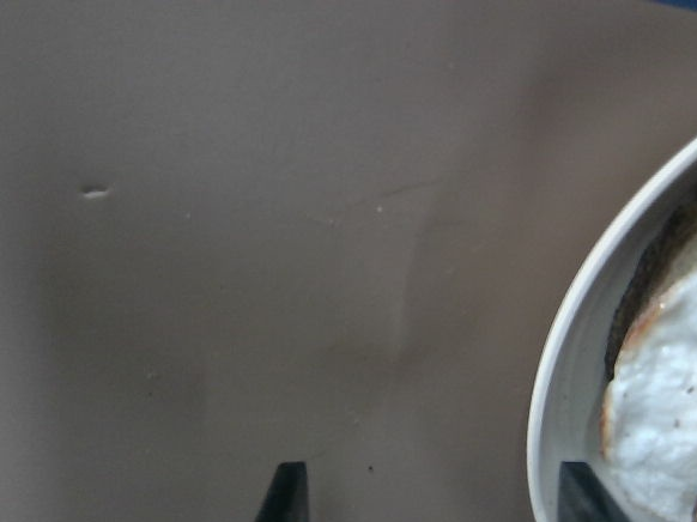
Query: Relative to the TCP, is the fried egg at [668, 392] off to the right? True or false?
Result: True
